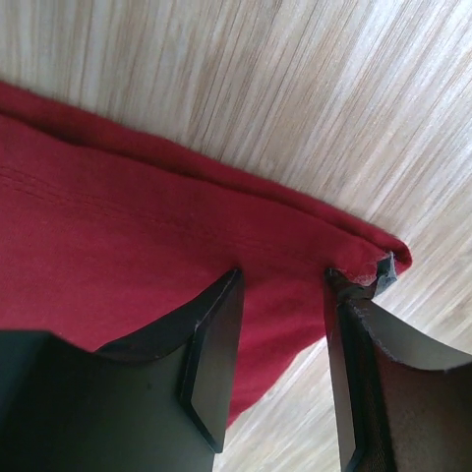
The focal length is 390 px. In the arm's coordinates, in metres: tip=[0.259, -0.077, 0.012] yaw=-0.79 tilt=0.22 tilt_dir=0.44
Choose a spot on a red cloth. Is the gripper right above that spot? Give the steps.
Red cloth: pixel (106, 223)
Spot straight below the gripper: (281, 279)
Error right in the image ≈ -0.058 m
Error up in the image ≈ 0.031 m
Image right, in the arm's axes = (cos(yaw), sin(yaw)) = (cos(-0.79), sin(-0.79)) = (0.704, -0.710)
Image up, in the arm's axes = (-sin(yaw), cos(yaw)) = (0.710, 0.704)
Move = error right · image right + error up · image up = -0.058 · (0.704, -0.710) + 0.031 · (0.710, 0.704) = (-0.019, 0.063) m
New position = tip + move = (0.259, -0.077) + (-0.019, 0.063) = (0.240, -0.014) m
Length of the move = √((-0.019)² + 0.063²) = 0.066 m
Lined up (within 0.02 m)? 0.066 ≥ 0.02, so no
